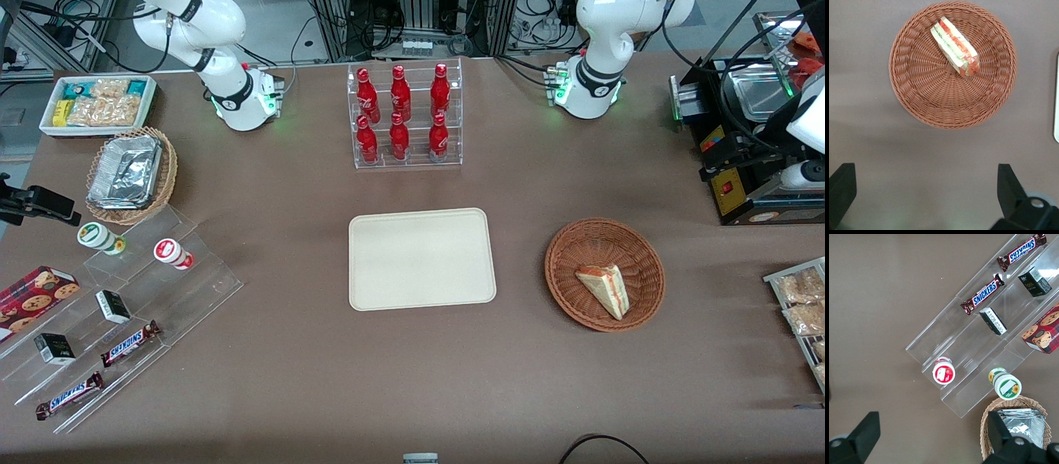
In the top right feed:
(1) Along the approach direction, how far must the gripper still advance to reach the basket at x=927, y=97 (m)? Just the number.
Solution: 0.445
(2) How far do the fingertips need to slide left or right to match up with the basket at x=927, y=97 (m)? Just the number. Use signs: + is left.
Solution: 0.034
